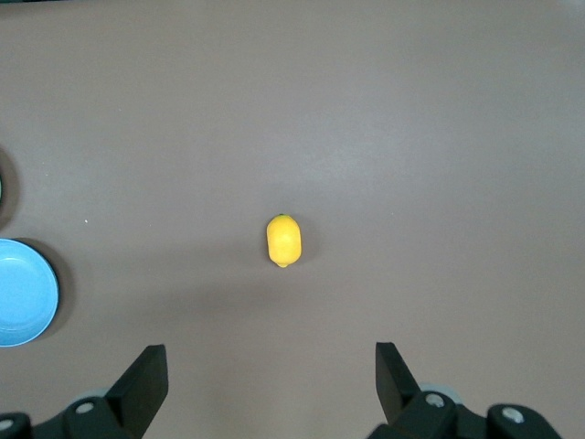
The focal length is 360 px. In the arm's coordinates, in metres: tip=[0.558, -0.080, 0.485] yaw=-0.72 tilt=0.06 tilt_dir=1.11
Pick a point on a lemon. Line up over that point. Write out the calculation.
Lemon: pixel (283, 230)
Where the gripper would land: (289, 241)
Offset right in the image ≈ -0.010 m
Offset up in the image ≈ 0.017 m
Image right, in the arm's axes = (cos(yaw), sin(yaw)) = (cos(-0.72), sin(-0.72)) = (0.752, -0.659)
Image up, in the arm's axes = (-sin(yaw), cos(yaw)) = (0.659, 0.752)
Move = offset right * image right + offset up * image up = -0.010 * (0.752, -0.659) + 0.017 * (0.659, 0.752) = (0.004, 0.019) m
Goal = tip + move = (0.558, -0.080) + (0.004, 0.019) = (0.562, -0.061) m
Distance to move = sqrt(0.004^2 + 0.019^2) = 0.019 m
Lined up to begin with (within 0.02 m)? 0.019 < 0.02, so yes
